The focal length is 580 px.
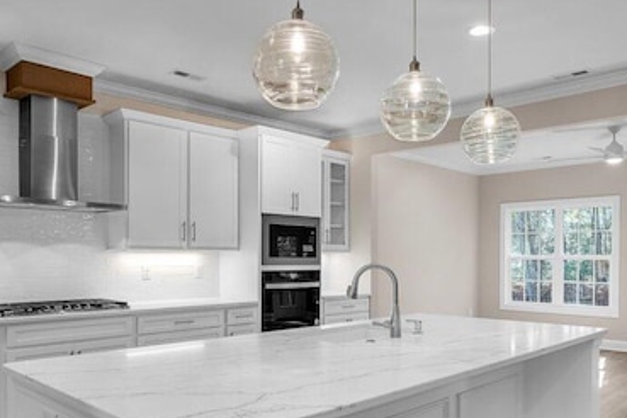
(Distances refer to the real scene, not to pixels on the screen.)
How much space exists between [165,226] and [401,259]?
330 cm

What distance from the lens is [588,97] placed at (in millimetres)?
4705

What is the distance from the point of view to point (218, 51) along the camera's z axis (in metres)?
4.14

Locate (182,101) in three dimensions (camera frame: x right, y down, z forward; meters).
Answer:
(-1.16, -0.94, 5.22)

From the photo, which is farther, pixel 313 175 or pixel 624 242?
pixel 624 242

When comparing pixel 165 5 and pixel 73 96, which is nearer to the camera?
pixel 165 5

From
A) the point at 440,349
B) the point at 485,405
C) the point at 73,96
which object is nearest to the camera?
the point at 440,349

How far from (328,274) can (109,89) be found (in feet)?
9.87

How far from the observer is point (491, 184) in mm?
8847

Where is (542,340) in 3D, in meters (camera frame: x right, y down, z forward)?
(1.05, 0.61, 2.60)

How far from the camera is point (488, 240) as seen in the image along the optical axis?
8823 millimetres

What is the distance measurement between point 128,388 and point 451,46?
323 centimetres

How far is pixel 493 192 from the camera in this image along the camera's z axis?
8820 mm

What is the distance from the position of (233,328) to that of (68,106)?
6.96 feet

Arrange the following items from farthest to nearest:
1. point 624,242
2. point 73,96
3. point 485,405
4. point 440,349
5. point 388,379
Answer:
point 624,242
point 73,96
point 485,405
point 440,349
point 388,379

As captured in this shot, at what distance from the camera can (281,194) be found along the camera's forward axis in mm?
5271

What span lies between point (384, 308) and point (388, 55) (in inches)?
129

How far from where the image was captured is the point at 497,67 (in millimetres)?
4402

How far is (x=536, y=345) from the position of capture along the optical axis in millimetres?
2453

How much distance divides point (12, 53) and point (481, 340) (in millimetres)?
3503

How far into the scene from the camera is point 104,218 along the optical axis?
465 cm

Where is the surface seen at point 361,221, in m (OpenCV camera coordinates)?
(0.52, 0.15, 6.29)

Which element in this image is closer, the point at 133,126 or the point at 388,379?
the point at 388,379
